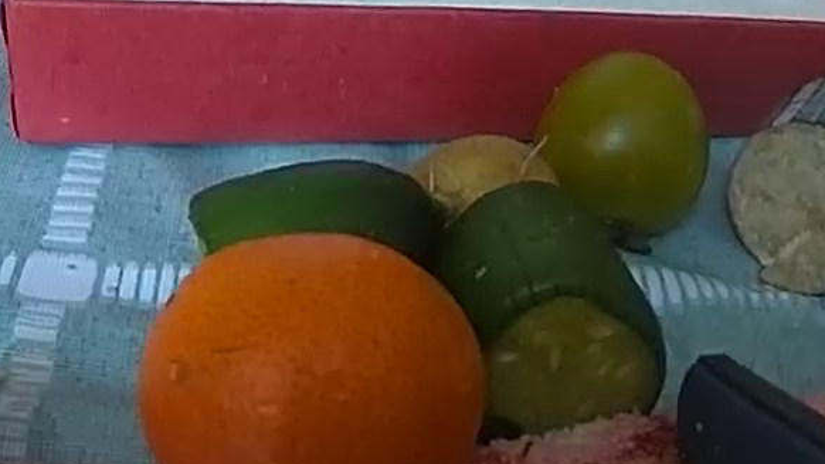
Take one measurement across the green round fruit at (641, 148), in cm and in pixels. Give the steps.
Real size ≈ 3.4 cm
Edge pixels: (560, 86), (698, 191)
Apparent size = √((698 - 560)² + (191 - 86)²) = 173 px
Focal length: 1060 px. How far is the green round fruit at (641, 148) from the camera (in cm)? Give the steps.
Depth = focal length · real size / apparent size = 1060 · 3.4 / 173 = 20.8 cm
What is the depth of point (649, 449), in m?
0.14
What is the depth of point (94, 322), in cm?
17.6
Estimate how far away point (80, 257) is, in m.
0.19
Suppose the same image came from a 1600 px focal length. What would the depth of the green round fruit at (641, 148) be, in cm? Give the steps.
Depth = focal length · real size / apparent size = 1600 · 3.4 / 173 = 31.4 cm
